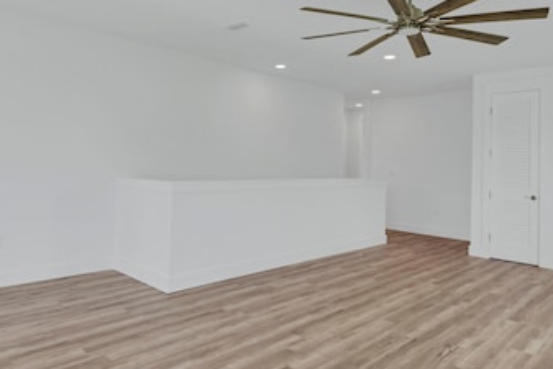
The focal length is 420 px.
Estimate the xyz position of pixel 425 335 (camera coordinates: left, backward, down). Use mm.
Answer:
(-1132, -3192, 1134)

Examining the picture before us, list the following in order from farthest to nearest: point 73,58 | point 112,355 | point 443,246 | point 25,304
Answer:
point 443,246
point 73,58
point 25,304
point 112,355

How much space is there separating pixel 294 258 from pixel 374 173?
168 inches

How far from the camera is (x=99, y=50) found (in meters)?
4.72

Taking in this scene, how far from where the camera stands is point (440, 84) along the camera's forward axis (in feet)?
22.9

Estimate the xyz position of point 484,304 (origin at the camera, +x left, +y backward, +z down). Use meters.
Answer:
(-1.96, -3.95, 1.12)

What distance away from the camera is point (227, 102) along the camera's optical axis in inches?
240

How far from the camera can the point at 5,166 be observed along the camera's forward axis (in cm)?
416

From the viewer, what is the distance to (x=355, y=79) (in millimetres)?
6844

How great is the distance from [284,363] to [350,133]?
314 inches

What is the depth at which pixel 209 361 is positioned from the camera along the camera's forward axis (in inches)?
108

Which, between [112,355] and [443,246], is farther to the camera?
[443,246]

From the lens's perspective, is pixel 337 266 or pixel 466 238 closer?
pixel 337 266

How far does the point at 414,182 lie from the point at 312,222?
11.6 feet

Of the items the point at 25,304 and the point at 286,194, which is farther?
the point at 286,194

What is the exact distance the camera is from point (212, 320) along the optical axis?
3431 mm

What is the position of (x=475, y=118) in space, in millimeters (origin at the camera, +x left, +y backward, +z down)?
(-2969, -6131, -992)

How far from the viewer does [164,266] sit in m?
4.19

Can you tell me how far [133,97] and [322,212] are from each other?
2.87 m

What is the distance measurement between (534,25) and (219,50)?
11.6 feet

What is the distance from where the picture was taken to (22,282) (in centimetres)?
429

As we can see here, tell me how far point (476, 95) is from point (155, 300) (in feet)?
17.2

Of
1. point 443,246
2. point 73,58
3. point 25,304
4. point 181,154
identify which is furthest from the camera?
point 443,246
